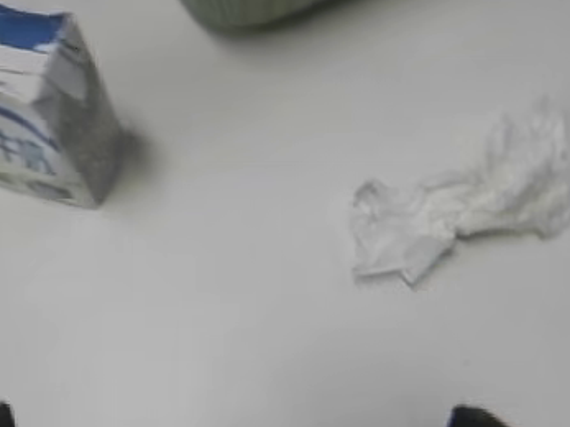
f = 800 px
Operator: Which of pixel (x=432, y=426) and pixel (x=201, y=28) is the camera farther from? Format: JSON
Robot: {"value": "pixel (x=201, y=28)"}
Operator: i need the depth for pixel (x=421, y=114)
Report lengths in inches. Format: JSON
Robot: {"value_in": 14.1}
Operator: Could you estimate how far pixel (x=105, y=48) is from the camera (inches)? Format: JSON
Robot: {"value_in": 14.6}
Operator: Pixel (x=493, y=426) and pixel (x=266, y=224): which is further from the camera? Format: JSON
Robot: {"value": "pixel (x=266, y=224)"}
Operator: At what distance from the camera does pixel (x=96, y=9) appear (inches)? Format: JSON
Robot: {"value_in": 14.9}
Operator: How long would a straight line from pixel (x=201, y=28) to pixel (x=493, y=426) be (inches)? Format: JSON
Robot: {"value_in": 11.6}
